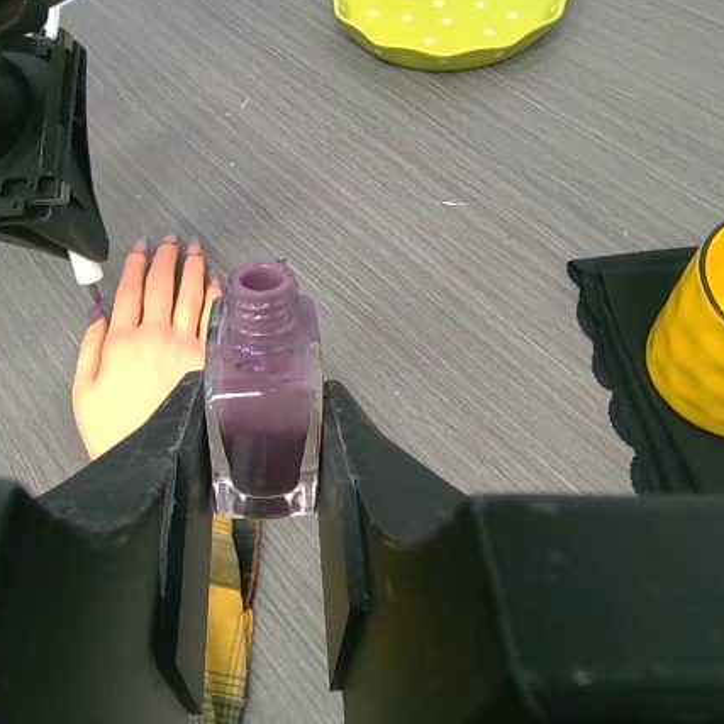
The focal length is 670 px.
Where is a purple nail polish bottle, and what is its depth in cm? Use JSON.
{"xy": [263, 368], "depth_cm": 11.2}
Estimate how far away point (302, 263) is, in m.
0.43
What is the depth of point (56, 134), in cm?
31.4
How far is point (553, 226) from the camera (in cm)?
42.6
